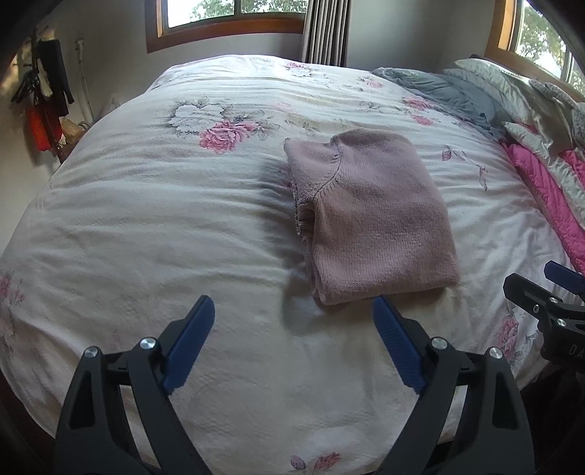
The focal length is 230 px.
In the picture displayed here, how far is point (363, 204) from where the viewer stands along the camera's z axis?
252 millimetres

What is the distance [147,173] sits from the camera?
29.1 centimetres

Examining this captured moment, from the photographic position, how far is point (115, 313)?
171 mm

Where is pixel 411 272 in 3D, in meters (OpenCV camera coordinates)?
(0.129, 0.036, 0.223)

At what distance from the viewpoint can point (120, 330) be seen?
0.164 metres

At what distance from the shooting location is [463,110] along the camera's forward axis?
0.678 meters

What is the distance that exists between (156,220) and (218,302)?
0.428 ft

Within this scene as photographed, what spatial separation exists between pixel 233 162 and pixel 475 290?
1.391 ft

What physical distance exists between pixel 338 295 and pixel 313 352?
6.3 centimetres

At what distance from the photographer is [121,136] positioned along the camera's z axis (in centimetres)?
35.1

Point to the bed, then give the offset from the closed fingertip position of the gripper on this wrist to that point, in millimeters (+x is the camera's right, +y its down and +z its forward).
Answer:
(154, 227), offset (-167, -51, 99)

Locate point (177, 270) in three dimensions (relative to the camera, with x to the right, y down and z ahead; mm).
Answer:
(-119, 31, 205)

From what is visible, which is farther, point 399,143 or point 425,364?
point 399,143

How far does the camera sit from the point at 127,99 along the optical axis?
4.570 ft

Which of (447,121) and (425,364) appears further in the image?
(447,121)

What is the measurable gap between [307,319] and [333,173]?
17.6 cm

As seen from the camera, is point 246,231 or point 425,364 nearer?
point 425,364

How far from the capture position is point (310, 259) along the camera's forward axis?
0.235 m
